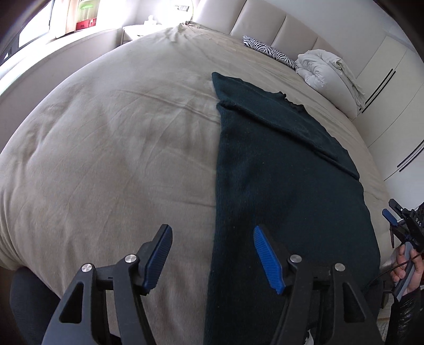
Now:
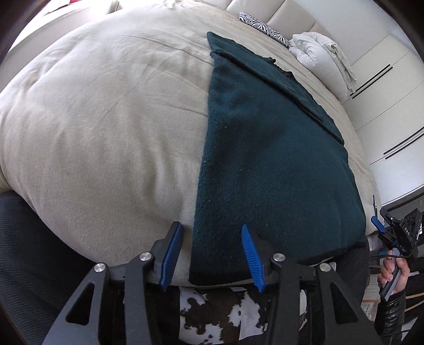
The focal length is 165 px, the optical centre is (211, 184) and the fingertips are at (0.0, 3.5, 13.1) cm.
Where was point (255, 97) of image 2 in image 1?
[267, 162]
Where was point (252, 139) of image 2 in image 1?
[264, 222]
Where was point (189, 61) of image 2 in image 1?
[193, 126]
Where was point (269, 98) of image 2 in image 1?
[282, 154]
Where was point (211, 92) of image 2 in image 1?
[219, 171]
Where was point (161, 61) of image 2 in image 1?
[161, 133]
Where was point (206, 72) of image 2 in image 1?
[212, 138]
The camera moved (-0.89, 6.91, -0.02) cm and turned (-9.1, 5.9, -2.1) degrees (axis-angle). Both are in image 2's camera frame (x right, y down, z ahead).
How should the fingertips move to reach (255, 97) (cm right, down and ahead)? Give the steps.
Match in image 1: (267, 162)
Lens distortion: too large to triangulate
Depth by eye ≈ 21.7 cm
Right of the camera ≈ 6.6 cm
Down from the camera ≈ -13.1 cm
From the fingertips = (right, down, depth) - fingertips = (6.6, -13.1, 21.7) - (0.0, 3.5, 13.1) = (6.6, -16.6, 8.6) cm
Between the fingers? no
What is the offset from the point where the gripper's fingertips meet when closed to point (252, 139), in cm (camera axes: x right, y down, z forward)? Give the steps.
Match in image 1: (264, 222)
Lens distortion: too large to triangulate
Depth by eye ≈ 17.8 cm
Right of the camera ≈ 4.7 cm
Down from the camera ≈ -5.1 cm
From the fingertips = (right, down, depth) - fingertips = (4.7, -5.1, 17.8) - (0.0, 3.5, 13.1) = (4.7, -8.6, 4.7) cm
Between the fingers? no
